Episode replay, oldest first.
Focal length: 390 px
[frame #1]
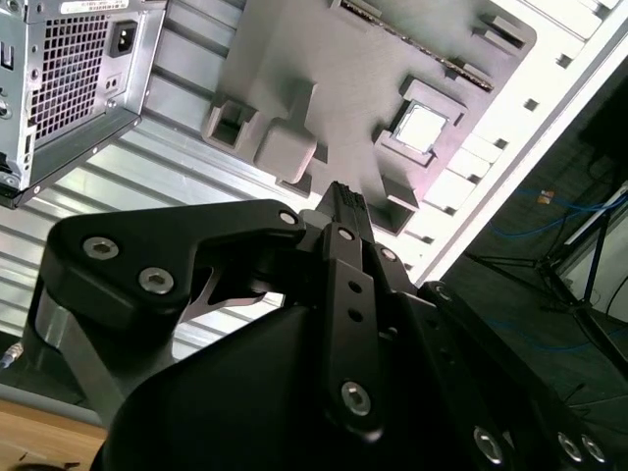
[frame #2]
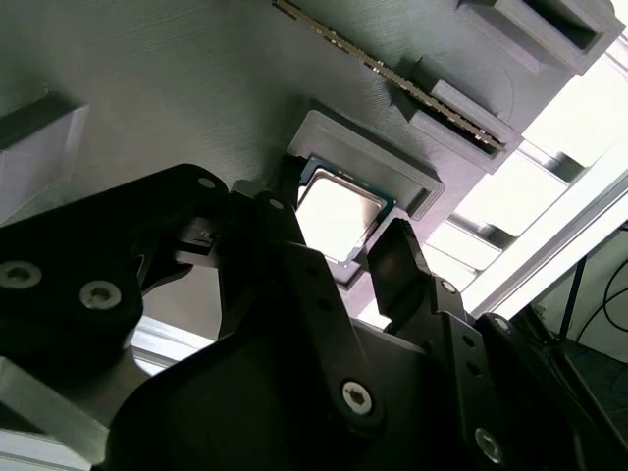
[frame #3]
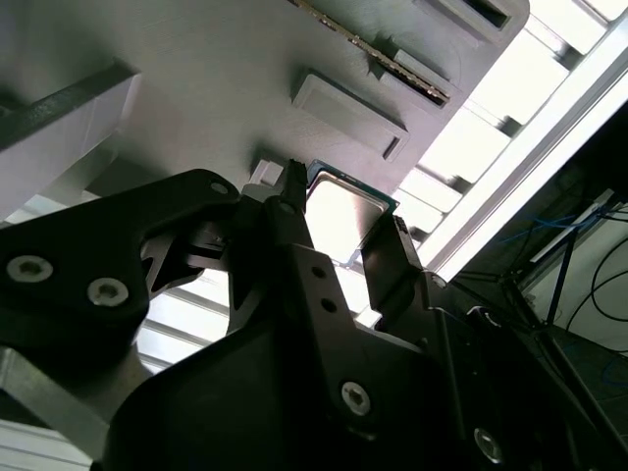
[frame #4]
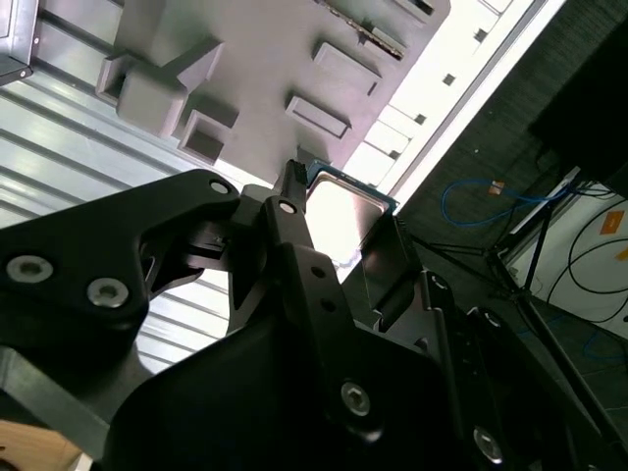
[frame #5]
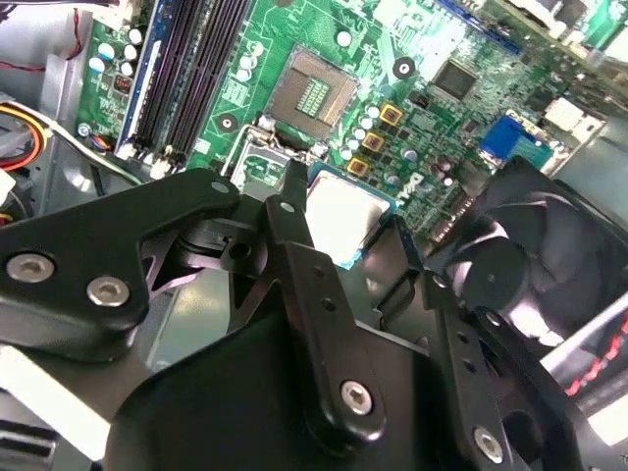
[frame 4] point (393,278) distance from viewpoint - 5 inches
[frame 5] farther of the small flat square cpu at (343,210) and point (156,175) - point (156,175)
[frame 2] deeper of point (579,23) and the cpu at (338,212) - the cpu at (338,212)
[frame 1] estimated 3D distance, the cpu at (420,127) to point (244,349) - 12 inches
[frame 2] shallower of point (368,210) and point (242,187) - point (242,187)
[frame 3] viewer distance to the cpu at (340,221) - 6 inches
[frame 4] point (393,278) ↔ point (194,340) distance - 17 inches
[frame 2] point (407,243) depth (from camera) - 5 inches
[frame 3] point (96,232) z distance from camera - 3 inches
